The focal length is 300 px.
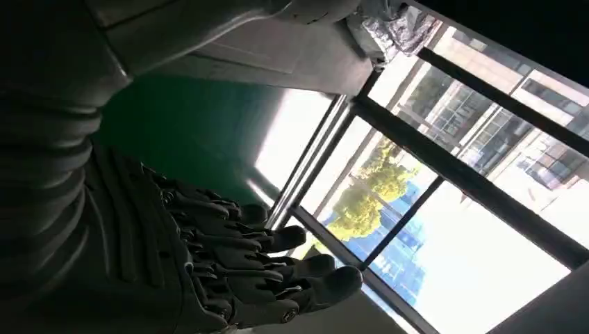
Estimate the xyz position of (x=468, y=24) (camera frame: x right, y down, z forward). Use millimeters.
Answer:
(164, -138, 283)

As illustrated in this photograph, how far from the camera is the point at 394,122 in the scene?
2.90 meters

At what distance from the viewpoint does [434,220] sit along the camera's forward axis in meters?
2.85

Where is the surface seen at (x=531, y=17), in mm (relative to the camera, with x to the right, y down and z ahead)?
(205, -132, 258)

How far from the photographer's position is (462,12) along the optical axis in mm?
284

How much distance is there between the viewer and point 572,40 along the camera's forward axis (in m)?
0.25

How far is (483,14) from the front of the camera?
276 mm

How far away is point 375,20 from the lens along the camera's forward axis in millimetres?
460

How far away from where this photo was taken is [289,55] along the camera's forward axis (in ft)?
1.36

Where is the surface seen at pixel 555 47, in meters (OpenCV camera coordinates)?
(0.221, -0.103, 0.253)

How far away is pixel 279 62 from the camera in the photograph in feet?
1.35

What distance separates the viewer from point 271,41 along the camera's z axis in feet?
1.21
